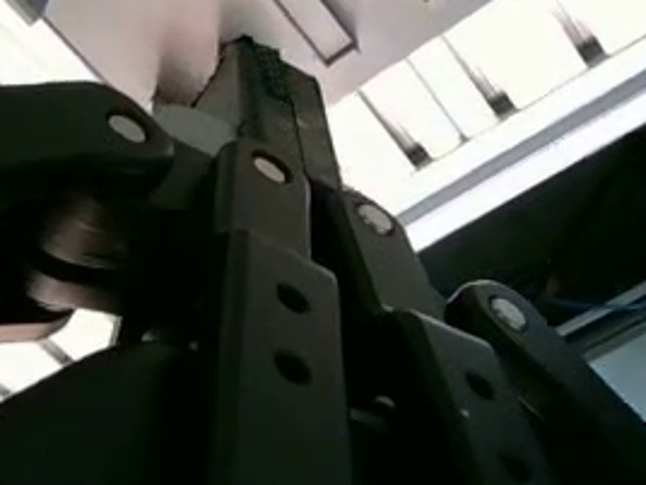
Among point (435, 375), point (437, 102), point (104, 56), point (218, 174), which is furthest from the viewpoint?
point (437, 102)

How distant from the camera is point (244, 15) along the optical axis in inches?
14.08

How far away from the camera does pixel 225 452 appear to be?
0.076 m

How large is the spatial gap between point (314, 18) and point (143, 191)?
0.252 m

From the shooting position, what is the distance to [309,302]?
0.100m

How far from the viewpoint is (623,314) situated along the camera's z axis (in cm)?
138.5

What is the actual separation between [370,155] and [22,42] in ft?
0.495

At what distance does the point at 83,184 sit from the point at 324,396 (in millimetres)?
39

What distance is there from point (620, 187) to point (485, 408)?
1363 millimetres

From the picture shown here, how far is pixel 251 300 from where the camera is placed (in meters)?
0.094

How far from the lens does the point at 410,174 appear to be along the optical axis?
0.415m

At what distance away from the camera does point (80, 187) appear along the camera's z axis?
0.107 metres

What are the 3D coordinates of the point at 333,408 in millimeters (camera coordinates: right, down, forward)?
(1, 15, 88)

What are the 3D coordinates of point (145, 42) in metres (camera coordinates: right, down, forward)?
(-0.069, -0.077, 0.361)

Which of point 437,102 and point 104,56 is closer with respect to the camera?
point 104,56

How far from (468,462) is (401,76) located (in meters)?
0.311

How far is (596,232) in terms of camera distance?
143.3 cm

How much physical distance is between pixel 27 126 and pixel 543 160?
1.099 ft

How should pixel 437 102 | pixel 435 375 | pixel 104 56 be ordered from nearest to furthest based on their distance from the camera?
pixel 435 375 < pixel 104 56 < pixel 437 102

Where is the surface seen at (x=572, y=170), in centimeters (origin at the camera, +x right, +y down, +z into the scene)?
(34.6, -10.4, 139.1)

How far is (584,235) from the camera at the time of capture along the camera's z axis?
4.719ft

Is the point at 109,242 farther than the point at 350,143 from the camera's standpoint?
No
